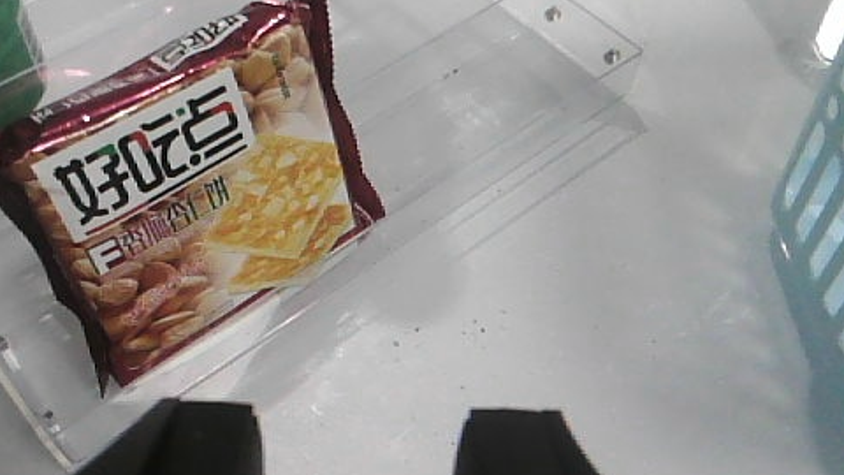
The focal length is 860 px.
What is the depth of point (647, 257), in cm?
42.1
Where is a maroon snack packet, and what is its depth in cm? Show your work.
Pixel: (192, 185)
Edge pixels: (45, 268), (337, 98)
Apparent size = sqrt((337 - 45)^2 + (268 - 98)^2) = 338 px
Physical size ≈ 13.4 cm
Depth = focal length * physical size / apparent size = 860 * 13.4 / 338 = 34.1 cm
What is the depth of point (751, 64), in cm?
49.4
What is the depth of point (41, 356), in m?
0.39
